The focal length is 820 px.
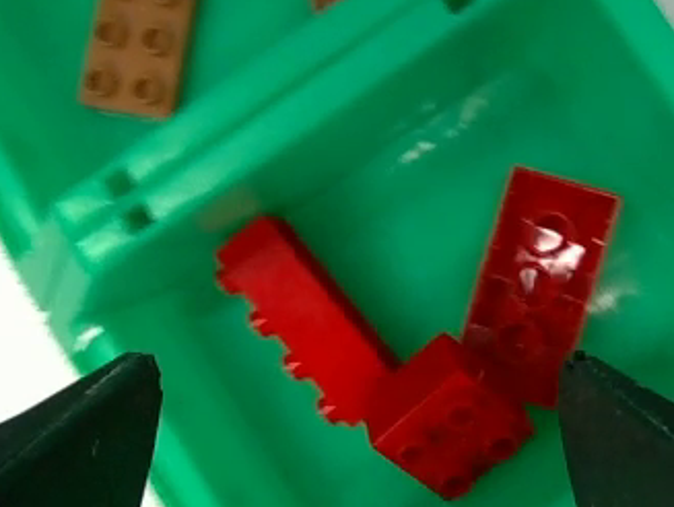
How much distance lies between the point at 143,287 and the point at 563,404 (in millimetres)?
127

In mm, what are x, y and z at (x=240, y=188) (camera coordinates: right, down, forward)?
(-23, -16, 198)

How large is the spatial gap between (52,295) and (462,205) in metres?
0.12

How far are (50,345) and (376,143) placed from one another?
0.13m

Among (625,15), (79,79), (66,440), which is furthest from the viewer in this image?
(79,79)

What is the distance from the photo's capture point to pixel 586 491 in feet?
0.42

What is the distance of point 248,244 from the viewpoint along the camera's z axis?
0.23m

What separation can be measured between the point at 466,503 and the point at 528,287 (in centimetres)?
6.2

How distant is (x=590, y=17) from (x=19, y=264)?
16.6 centimetres

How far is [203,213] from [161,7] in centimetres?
9.5

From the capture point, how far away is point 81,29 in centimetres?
27.0

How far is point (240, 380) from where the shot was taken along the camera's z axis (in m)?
0.25

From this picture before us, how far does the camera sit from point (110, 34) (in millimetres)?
261

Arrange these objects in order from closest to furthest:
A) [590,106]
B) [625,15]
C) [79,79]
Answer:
1. [625,15]
2. [590,106]
3. [79,79]

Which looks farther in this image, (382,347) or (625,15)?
(382,347)

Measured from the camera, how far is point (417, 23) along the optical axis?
182 millimetres

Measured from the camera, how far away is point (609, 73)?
19.5cm

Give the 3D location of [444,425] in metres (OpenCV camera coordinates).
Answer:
(0.027, 0.044, 0.206)

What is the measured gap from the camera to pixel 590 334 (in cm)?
24.1

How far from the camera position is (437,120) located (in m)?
0.25

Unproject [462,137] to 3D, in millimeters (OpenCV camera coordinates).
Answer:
(39, -36, 250)

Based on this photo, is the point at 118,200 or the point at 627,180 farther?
the point at 627,180
